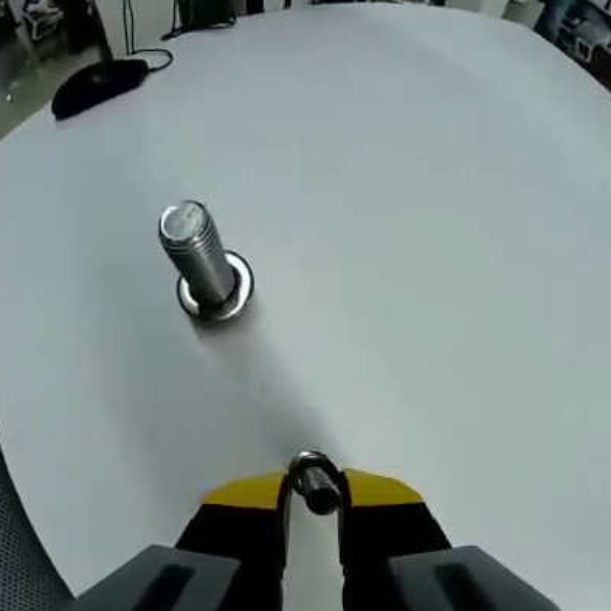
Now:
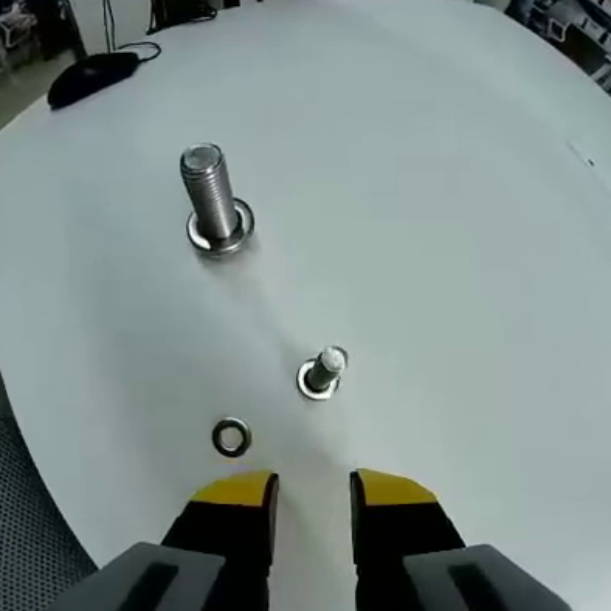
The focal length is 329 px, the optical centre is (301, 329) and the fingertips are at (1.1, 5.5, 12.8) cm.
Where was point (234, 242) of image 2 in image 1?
[231, 309]
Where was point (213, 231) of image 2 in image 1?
[205, 297]
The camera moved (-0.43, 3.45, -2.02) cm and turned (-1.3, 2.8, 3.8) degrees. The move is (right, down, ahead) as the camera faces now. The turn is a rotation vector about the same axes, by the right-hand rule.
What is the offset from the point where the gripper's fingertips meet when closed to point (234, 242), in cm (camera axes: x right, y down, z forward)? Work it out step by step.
Match in image 1: (231, 309)
Lens distortion: small
Without the rotation = (231, 309) rotated by (1.3, -2.8, -3.8) degrees = (212, 307)
Disparity in y = 307 - 242 = 65 px
Pixels from centre = 307 - 329 = -22 px
Depth = (focal length * move down - pixels from centre * move ahead) / disparity = (329 * 3.45 - (-22) * (-2.02)) / 65 = (1135.05 - 44.44) / 65 = 1090.61 / 65 = 16.8 cm
Right of the camera = (x - centre x) * depth / focal length = (234 - 301) * 16.8 / 329 = -3.4 cm
Down from the camera = (y - centre y) * depth / focal length = (242 - 329) * 16.8 / 329 = -4.4 cm
Offset = (right, down, depth) - fingertips = (-3.4, -4.4, 16.8) - (1.1, 5.5, 12.8) = (-4.5, -9.9, 4.0) cm
Is that point where the fingertips would close? no
